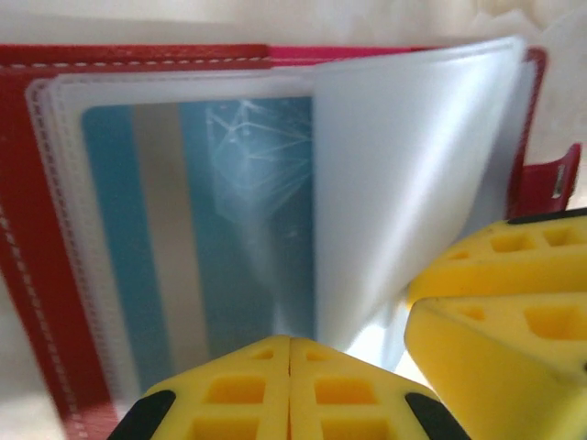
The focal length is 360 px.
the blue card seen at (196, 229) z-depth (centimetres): 8.9
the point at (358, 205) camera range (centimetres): 10.5
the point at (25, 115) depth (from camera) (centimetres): 6.6
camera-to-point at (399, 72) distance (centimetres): 10.1
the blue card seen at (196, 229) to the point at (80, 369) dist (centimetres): 4.4
